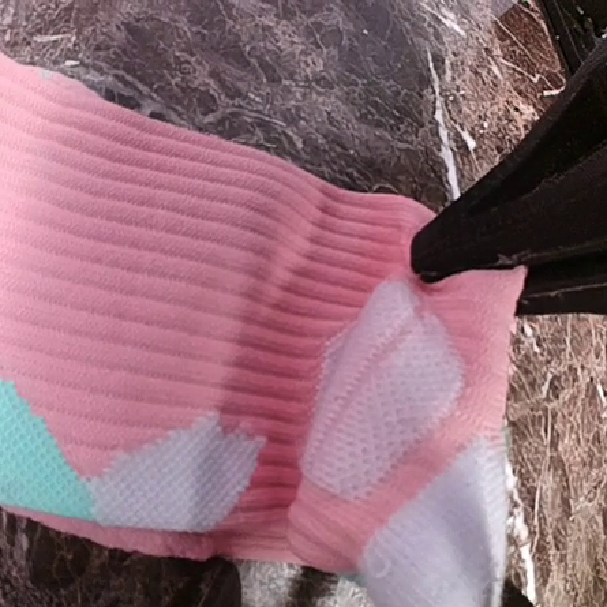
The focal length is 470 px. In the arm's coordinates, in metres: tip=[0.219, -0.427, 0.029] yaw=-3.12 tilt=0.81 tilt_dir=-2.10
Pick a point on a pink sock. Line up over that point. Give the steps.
Pink sock: at (180, 347)
Going straight down, the gripper lands at: (346, 577)
Error right in the picture ≈ -0.035 m
Error up in the picture ≈ 0.049 m
Picture right, in the arm's axes = (cos(yaw), sin(yaw)) = (cos(-3.12), sin(-3.12)) = (-1.000, -0.022)
Picture up, in the arm's axes = (-sin(yaw), cos(yaw)) = (0.022, -1.000)
Move = error right * picture right + error up * picture up = -0.035 * (-1.000, -0.022) + 0.049 * (0.022, -1.000) = (0.036, -0.048) m
New position = tip + move = (0.219, -0.427) + (0.036, -0.048) = (0.255, -0.475) m
Distance to move = sqrt(0.036^2 + (-0.048)^2) = 0.060 m
Lined up before the move (within 0.02 m)? 0.060 >= 0.02, so no
